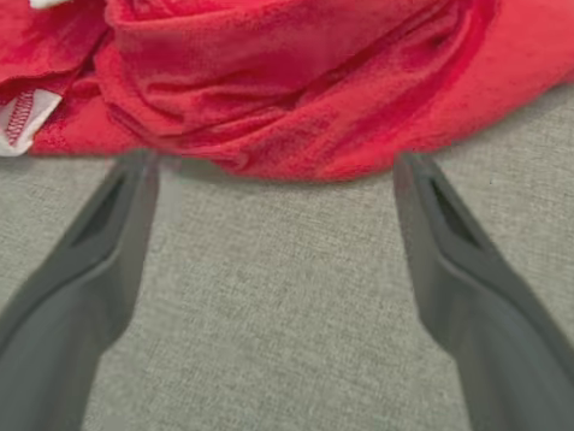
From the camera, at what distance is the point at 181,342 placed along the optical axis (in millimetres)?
182

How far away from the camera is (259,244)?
0.199 meters

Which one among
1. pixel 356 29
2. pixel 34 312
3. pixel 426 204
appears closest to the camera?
pixel 34 312

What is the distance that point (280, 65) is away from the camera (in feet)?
0.605

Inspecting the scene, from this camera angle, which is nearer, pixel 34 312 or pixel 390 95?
pixel 34 312

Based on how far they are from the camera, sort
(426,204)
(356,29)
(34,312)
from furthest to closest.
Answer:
(356,29) → (426,204) → (34,312)

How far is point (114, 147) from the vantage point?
0.219 m

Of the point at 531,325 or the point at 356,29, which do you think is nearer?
the point at 531,325

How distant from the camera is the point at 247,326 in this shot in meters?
0.183

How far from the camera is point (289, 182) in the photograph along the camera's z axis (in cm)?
21.2

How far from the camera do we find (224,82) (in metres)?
0.191

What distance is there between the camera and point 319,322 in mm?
183

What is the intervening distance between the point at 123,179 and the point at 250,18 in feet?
0.312

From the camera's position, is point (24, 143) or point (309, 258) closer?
point (309, 258)

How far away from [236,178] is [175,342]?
0.207 feet

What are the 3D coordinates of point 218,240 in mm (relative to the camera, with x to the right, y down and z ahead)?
(-23, 8, 201)

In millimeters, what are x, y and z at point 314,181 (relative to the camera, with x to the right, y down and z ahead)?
(10, -12, 212)

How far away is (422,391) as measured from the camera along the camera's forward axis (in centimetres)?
17.0

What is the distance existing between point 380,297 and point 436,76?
84mm

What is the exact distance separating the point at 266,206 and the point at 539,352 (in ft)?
0.463

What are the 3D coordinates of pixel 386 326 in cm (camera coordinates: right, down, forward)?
(2.9, 3.2, 18.0)

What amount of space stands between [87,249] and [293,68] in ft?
0.395

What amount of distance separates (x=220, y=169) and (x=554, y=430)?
6.51 inches
